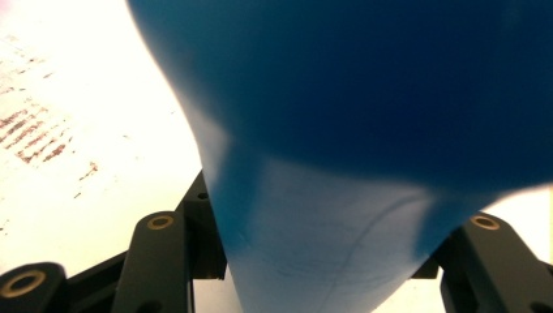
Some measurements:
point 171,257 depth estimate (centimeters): 6.1
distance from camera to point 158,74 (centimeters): 25.5
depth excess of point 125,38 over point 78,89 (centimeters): 4.8
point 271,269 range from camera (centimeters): 6.9
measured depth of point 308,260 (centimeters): 6.1
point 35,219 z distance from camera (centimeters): 17.0
